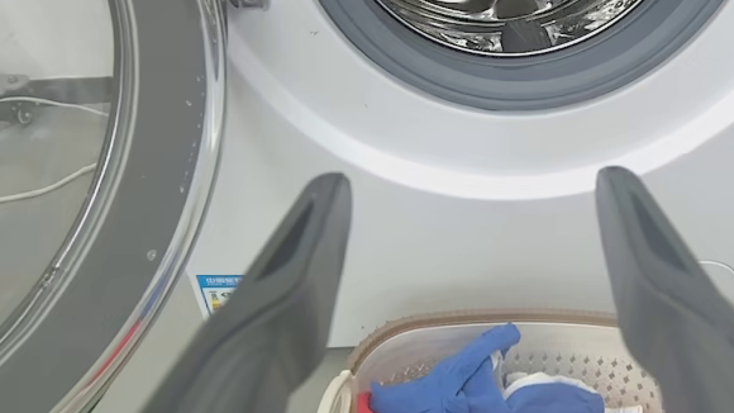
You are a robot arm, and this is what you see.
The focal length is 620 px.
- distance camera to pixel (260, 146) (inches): 21
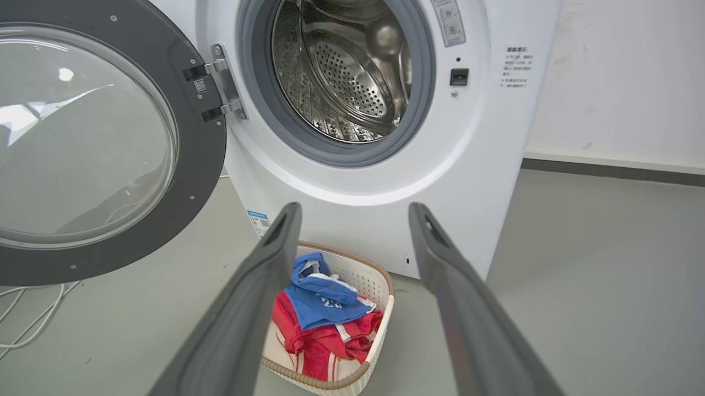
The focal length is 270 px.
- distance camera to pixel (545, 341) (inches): 21
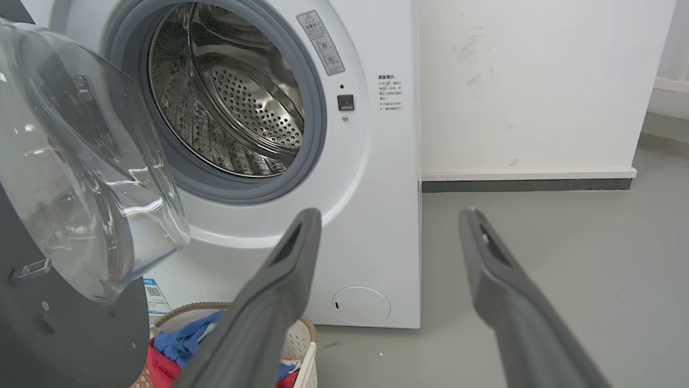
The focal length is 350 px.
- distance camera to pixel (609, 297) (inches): 27
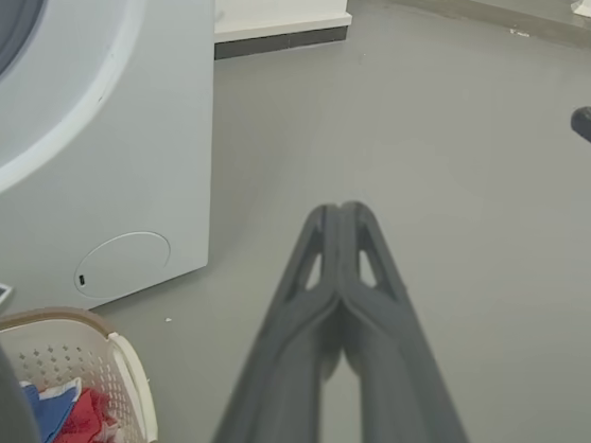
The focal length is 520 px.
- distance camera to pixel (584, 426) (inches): 26
